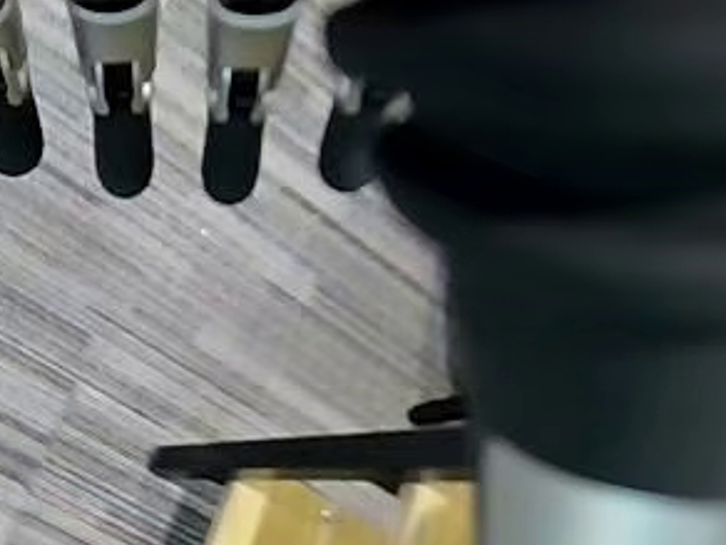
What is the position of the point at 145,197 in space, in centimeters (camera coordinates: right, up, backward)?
(-20.2, 7.0, -71.8)

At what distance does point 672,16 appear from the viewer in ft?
0.141

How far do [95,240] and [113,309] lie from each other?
0.065 metres

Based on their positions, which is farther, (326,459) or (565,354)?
(326,459)

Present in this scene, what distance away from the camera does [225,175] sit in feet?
0.589

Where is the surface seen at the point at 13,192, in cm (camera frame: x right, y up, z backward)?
(-29.6, 6.8, -63.6)

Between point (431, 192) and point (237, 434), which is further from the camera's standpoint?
point (237, 434)

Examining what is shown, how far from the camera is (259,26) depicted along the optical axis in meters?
0.130

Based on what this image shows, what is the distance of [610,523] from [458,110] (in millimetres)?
27

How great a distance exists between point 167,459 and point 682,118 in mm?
652

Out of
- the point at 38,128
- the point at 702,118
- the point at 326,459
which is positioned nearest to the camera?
the point at 702,118

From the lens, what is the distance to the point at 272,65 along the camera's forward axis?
0.482ft

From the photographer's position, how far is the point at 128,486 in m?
0.650

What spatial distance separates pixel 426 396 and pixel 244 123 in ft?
2.510

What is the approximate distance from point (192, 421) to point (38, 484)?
15.2 centimetres

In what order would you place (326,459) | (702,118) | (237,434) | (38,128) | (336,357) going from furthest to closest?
1. (336,357)
2. (237,434)
3. (326,459)
4. (38,128)
5. (702,118)

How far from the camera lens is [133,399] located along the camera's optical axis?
669 millimetres

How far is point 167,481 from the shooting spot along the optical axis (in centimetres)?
67.5

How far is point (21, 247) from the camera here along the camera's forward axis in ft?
2.068

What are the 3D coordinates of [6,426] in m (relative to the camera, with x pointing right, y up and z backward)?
(-0.286, -0.125, -0.593)

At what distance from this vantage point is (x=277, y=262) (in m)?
0.803
